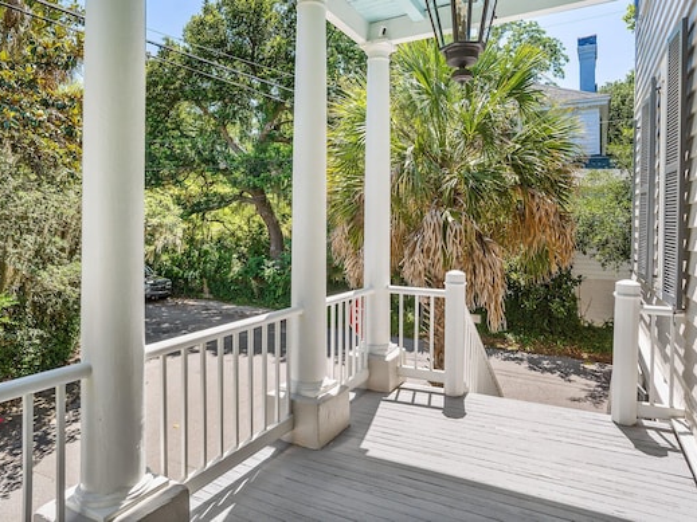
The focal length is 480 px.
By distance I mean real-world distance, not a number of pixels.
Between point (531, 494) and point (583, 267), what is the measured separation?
9319mm

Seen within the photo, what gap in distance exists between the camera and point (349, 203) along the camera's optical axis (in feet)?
17.8

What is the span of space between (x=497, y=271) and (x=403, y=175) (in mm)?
1459

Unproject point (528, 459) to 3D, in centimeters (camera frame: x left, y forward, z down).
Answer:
(-109, 294, 120)

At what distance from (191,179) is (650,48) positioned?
11447 mm

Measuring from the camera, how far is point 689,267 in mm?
3063

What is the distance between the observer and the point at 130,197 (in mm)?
1747

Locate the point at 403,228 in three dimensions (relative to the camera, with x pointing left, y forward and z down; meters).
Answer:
(-0.61, 5.34, -0.36)

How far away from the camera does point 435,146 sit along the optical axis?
5190 millimetres

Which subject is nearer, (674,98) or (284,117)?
(674,98)

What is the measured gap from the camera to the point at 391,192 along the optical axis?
5.20 m

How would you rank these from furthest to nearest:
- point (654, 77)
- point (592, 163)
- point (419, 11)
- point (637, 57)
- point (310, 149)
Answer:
point (592, 163)
point (637, 57)
point (654, 77)
point (419, 11)
point (310, 149)

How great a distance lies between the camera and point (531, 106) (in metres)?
5.20

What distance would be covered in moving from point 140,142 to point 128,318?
0.66 metres

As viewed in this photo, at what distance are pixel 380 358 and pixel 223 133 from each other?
426 inches

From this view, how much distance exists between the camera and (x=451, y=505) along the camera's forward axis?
8.04 feet

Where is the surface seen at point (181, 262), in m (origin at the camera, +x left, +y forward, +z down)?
(5.36, 15.29, 0.04)

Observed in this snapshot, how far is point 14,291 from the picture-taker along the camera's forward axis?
650cm

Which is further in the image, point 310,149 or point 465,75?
point 310,149

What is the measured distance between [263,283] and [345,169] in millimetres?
9256

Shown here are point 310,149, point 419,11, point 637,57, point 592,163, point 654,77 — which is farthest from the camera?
point 592,163

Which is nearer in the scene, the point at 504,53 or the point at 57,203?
the point at 504,53

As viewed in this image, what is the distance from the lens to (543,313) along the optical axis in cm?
1040
